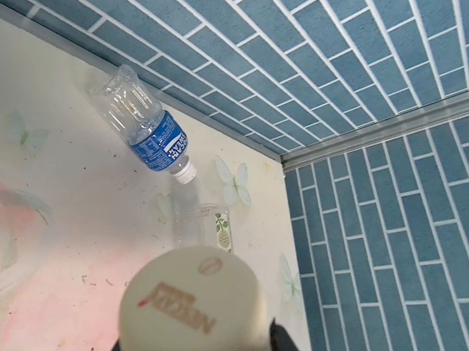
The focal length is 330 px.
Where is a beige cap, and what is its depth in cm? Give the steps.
Pixel: (192, 307)
Endpoints: (120, 331), (268, 331)
Apparent size = 268 - 120 = 148 px
Physical size ≈ 3.2 cm
Distance = focal length * physical size / apparent size = 330 * 3.2 / 148 = 7.1 cm
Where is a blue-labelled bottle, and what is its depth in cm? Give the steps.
Pixel: (141, 116)
Endpoints: (128, 145), (168, 112)
Apparent size = sqrt((168 - 128)^2 + (145 - 112)^2) = 52 px
Physical size ≈ 6.3 cm
Distance = focal length * physical size / apparent size = 330 * 6.3 / 52 = 40.0 cm
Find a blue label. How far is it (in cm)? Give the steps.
Pixel: (163, 146)
Endpoints: (144, 162), (180, 127)
Apparent size = sqrt((180 - 144)^2 + (162 - 127)^2) = 50 px
Physical size ≈ 6.1 cm
Distance = focal length * physical size / apparent size = 330 * 6.1 / 50 = 40.3 cm
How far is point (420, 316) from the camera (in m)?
0.607
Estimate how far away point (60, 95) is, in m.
0.375
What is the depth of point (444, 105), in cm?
64.5
